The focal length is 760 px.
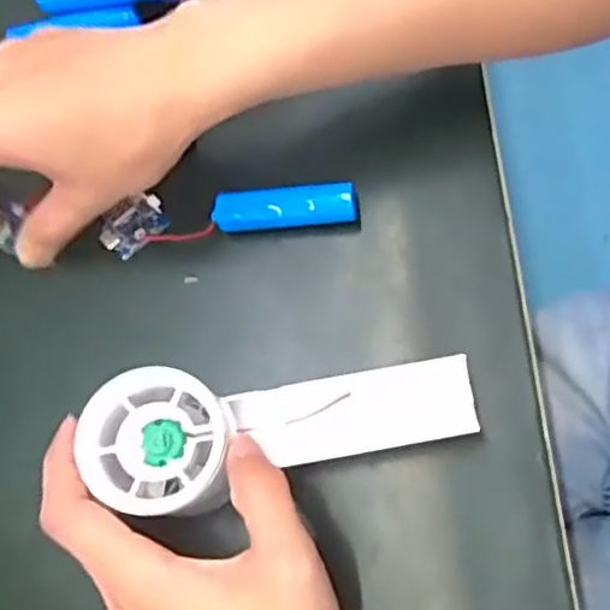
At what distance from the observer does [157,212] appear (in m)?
0.405

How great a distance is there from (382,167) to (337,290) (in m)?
0.068

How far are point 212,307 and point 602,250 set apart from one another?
2.888 ft

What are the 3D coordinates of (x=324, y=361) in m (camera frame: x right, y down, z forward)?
(0.011, 0.028, 0.367)

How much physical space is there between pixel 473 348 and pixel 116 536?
0.171 meters

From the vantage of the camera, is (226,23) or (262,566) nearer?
(262,566)

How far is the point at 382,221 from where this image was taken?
0.385 m

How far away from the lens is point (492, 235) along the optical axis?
1.199 ft

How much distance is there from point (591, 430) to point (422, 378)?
0.185m

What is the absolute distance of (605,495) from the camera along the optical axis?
0.469 meters

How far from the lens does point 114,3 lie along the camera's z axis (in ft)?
1.375

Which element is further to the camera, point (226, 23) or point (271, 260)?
point (271, 260)

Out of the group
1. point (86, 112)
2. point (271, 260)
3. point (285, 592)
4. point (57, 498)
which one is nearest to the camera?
point (285, 592)

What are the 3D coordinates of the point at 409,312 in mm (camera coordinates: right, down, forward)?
(52, 4, 365)

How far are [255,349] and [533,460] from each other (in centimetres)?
14.2

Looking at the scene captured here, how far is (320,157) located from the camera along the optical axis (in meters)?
0.400

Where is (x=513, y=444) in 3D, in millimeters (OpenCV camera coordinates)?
(97, 66, 341)

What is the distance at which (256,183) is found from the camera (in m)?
0.407

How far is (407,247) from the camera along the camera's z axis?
376 millimetres

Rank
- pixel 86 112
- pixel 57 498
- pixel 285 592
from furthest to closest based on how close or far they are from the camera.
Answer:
pixel 86 112 > pixel 57 498 > pixel 285 592

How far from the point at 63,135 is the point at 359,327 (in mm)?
149

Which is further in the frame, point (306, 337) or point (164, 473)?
point (306, 337)

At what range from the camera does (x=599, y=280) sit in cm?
111.7
